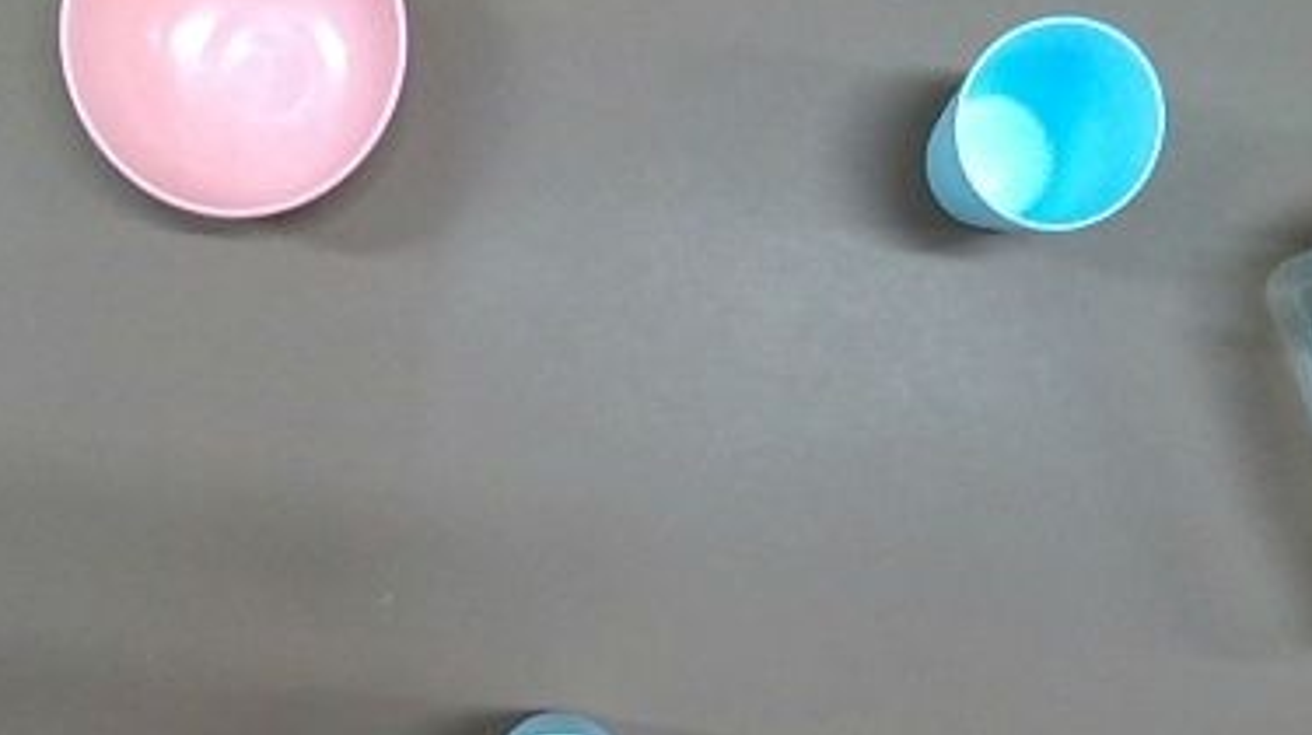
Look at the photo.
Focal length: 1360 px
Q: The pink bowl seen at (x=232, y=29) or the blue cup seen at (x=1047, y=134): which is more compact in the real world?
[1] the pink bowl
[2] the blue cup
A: 2
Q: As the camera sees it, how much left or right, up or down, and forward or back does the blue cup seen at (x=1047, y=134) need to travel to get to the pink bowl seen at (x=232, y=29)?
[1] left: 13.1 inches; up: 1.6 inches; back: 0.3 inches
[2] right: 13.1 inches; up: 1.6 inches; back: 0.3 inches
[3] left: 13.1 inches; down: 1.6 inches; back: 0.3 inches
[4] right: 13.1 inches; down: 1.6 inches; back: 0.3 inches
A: 1
